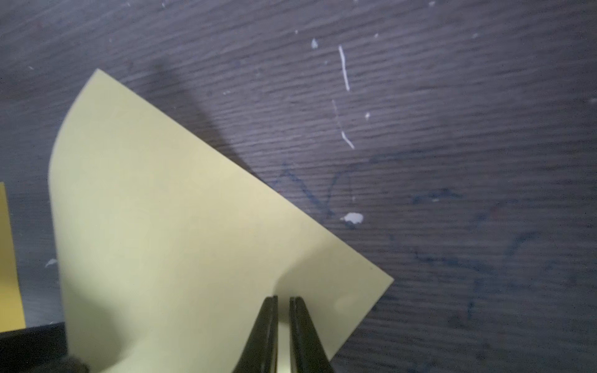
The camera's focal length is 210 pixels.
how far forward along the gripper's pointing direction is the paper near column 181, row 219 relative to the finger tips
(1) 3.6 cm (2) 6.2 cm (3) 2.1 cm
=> 3
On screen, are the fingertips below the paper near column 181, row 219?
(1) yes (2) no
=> 1
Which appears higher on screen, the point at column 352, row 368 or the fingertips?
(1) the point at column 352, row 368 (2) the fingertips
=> 2
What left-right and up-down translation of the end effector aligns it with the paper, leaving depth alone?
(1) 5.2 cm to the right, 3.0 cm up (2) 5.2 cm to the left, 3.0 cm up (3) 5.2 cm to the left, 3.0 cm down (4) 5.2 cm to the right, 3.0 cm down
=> 2
